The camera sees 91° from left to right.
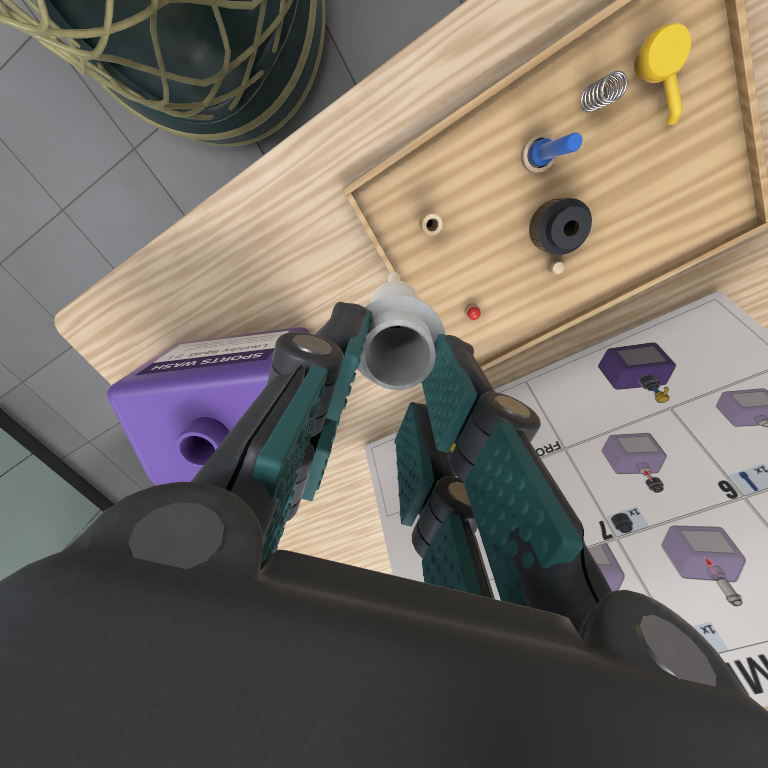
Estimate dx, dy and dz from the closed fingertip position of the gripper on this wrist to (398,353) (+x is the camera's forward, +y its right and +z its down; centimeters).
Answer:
(3.1, 0.6, -2.0)

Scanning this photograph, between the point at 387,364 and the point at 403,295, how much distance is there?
0.029 m

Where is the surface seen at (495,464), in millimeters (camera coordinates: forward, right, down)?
(80, 24, 17)

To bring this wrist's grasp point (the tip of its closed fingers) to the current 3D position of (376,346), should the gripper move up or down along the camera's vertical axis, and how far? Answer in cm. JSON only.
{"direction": "up", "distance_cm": 2.2}

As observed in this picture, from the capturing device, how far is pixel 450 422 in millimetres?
100

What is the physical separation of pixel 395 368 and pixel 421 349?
1.3cm

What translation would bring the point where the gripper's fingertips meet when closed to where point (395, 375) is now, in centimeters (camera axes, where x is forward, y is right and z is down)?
(1.1, 0.4, -1.0)

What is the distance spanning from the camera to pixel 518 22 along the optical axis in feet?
0.980

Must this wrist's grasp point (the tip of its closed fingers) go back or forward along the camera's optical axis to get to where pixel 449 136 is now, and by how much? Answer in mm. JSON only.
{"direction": "forward", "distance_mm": 199}

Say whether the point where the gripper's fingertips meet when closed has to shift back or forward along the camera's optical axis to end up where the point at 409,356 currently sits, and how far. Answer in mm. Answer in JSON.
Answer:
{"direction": "forward", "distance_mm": 24}

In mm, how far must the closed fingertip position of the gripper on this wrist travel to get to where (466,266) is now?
289

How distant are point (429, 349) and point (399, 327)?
6.7cm

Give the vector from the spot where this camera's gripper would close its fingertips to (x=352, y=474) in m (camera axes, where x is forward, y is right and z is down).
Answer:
(0.373, -0.042, 0.115)

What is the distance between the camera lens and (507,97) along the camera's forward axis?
1.034 feet

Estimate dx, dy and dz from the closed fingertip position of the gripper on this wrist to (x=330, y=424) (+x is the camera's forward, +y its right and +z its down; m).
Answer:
(-0.013, -0.017, 0.006)

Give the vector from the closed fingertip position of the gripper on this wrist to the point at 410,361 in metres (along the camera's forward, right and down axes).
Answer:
(0.019, 0.011, -0.016)

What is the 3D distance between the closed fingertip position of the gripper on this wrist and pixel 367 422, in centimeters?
33.9

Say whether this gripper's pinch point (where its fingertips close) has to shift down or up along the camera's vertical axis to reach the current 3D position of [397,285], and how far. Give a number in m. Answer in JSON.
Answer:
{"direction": "up", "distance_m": 0.053}

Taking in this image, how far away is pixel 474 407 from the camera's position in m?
0.104

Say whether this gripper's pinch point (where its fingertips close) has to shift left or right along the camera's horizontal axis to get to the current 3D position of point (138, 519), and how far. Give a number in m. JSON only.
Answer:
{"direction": "left", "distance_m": 0.024}
